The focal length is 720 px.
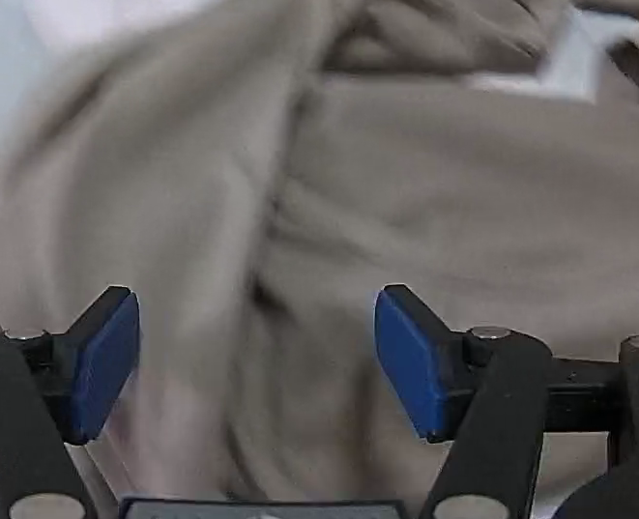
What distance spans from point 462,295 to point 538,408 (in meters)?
0.113

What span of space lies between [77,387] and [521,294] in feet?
0.451

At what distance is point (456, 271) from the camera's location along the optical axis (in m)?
0.201

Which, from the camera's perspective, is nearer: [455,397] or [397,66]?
[455,397]

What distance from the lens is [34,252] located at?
176 mm

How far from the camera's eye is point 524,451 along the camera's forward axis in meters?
0.077

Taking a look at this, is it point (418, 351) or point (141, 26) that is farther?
point (141, 26)

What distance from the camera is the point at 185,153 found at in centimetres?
19.8

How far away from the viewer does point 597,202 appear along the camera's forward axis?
0.218 metres

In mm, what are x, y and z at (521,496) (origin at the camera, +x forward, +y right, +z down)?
(70, 21, 25)

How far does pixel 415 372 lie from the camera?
0.376ft

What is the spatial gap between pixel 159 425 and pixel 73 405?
7.7cm

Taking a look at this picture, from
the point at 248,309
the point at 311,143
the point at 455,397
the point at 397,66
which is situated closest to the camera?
the point at 455,397

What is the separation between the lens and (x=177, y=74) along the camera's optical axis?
0.203 metres

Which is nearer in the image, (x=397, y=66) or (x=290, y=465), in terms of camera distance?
(x=290, y=465)

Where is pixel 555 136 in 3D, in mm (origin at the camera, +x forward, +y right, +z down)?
(224, 77, -38)

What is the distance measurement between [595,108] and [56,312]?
0.613ft

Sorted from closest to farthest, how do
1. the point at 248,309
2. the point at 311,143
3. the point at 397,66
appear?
the point at 248,309, the point at 311,143, the point at 397,66

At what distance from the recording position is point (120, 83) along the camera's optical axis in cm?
19.8

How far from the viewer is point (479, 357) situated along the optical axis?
10.6 cm

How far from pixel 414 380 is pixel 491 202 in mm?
111

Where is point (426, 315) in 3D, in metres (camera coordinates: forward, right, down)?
(0.126, 0.019, 0.010)
